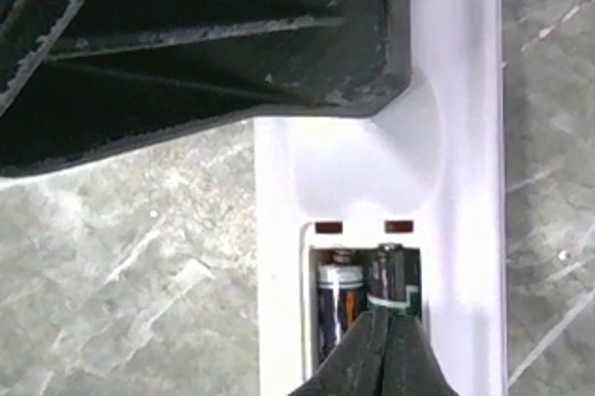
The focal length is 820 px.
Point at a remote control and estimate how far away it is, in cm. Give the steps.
Position in the image: (449, 121)
Endpoints: (256, 188), (503, 185)
Apparent span = sqrt((503 - 256)^2 + (188 - 185)^2) = 247 px
Physical span ≈ 4.8 cm
Distance from the camera = focal length * physical span / apparent span = 820 * 4.8 / 247 = 15.9 cm
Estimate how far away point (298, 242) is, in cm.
15.5
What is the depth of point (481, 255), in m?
0.15
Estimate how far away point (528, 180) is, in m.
0.17
